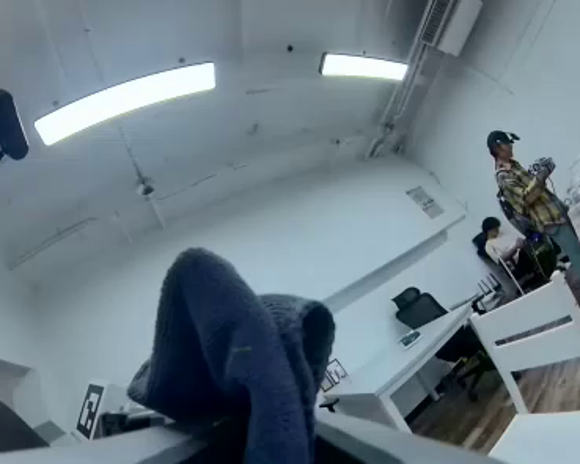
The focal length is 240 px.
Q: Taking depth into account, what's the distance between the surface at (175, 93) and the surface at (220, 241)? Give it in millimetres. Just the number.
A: 1401
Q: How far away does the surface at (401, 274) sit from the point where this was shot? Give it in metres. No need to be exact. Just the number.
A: 2.59
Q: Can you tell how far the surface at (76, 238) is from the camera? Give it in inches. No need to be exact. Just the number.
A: 76
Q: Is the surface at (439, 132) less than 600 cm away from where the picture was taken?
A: Yep.
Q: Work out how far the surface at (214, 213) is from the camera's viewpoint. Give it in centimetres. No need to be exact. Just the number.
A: 265
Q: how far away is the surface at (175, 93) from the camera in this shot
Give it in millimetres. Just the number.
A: 1557
